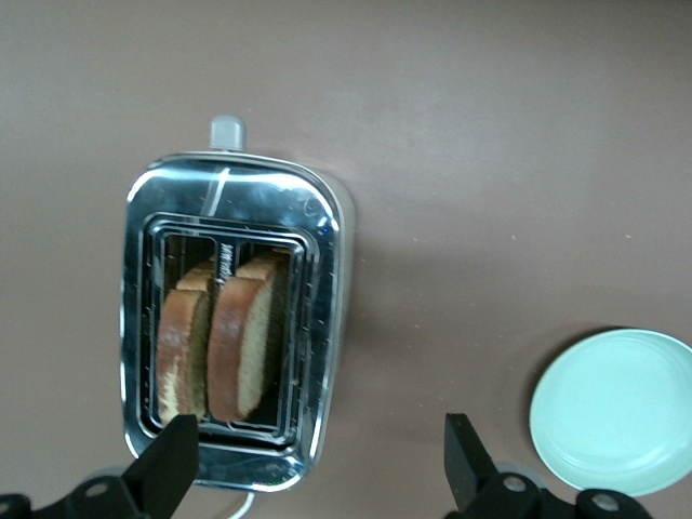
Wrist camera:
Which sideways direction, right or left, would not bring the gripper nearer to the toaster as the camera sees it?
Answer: right
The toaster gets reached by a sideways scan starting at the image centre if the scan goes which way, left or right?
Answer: left
